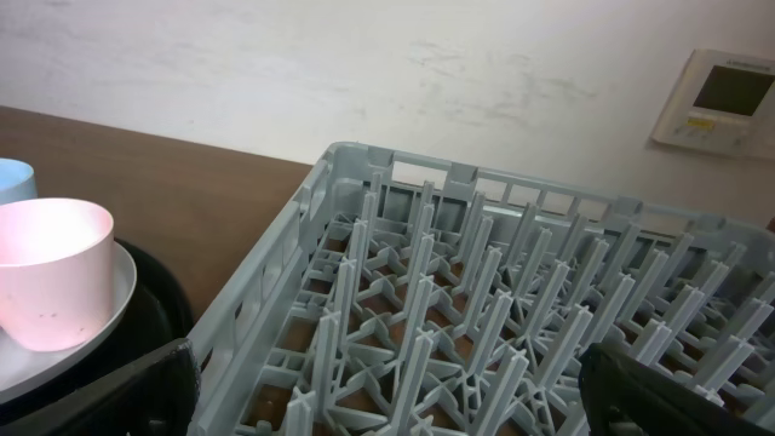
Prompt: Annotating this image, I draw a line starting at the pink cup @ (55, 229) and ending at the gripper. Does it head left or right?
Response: right

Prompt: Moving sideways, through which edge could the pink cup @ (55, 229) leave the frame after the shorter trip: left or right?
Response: left

